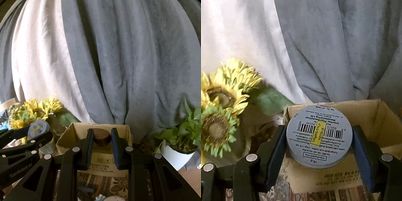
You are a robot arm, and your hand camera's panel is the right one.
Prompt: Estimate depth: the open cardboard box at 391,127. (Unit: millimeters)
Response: approx. 304 mm

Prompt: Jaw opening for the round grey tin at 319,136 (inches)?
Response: approx. 1.7 in

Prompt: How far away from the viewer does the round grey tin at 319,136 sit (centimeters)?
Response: approx. 9.6 cm

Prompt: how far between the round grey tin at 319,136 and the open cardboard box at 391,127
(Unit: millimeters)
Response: approx. 267 mm

